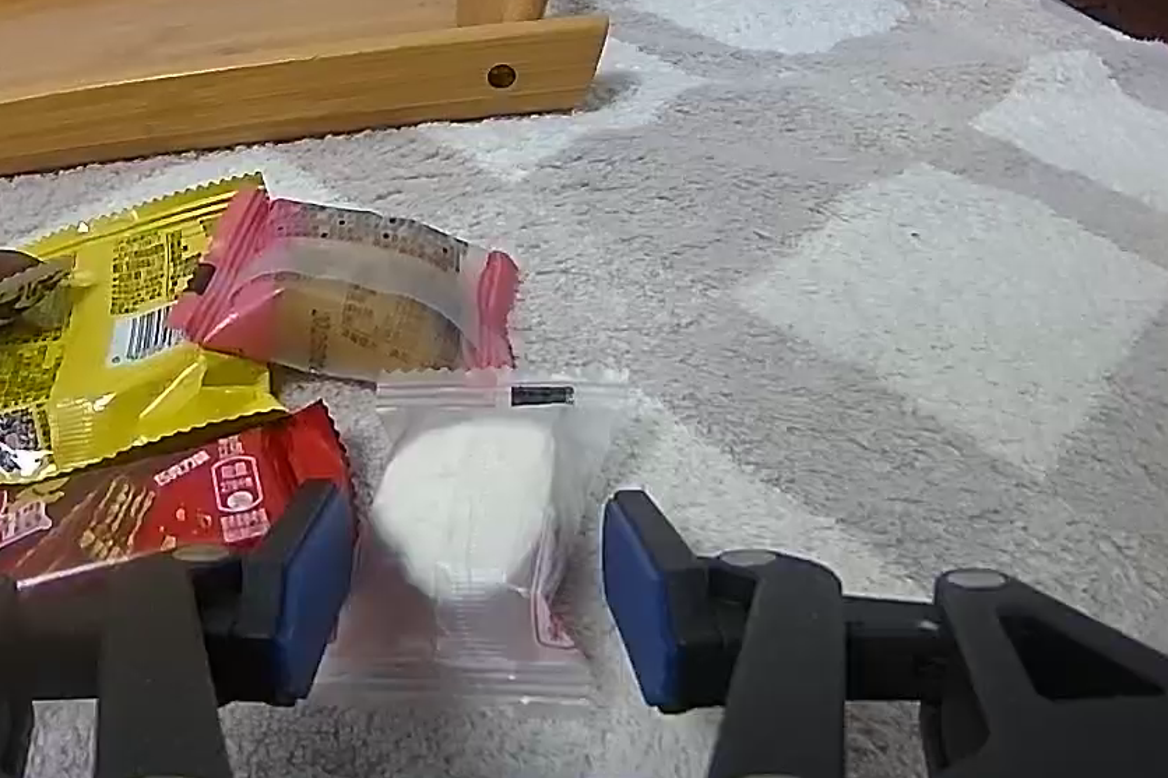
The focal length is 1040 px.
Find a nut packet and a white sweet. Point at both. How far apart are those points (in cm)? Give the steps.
Nut packet: pixel (348, 294), depth: about 20.2 cm
White sweet: pixel (465, 496), depth: about 16.5 cm
Gap in the image plane: about 3.9 cm
Depth gap = 20.2 - 16.5 = 3.7 cm
Total distance = sqrt(gap in the image plane^2 + depth gap^2) = sqrt(3.9^2 + 3.7^2) = 5.4 cm
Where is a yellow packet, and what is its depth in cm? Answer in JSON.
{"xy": [92, 376], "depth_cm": 19.9}
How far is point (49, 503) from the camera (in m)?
0.172
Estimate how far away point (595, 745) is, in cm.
14.2
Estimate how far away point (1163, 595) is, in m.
0.145
